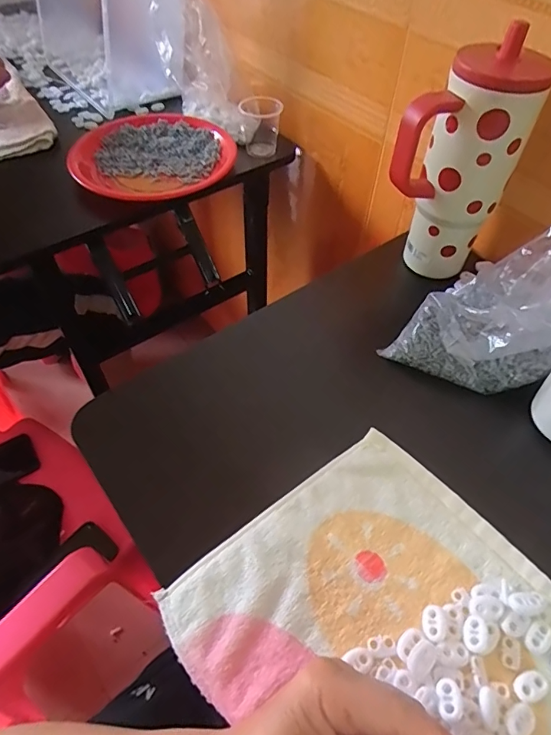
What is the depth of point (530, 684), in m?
0.29
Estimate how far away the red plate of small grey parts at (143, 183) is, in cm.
67.3
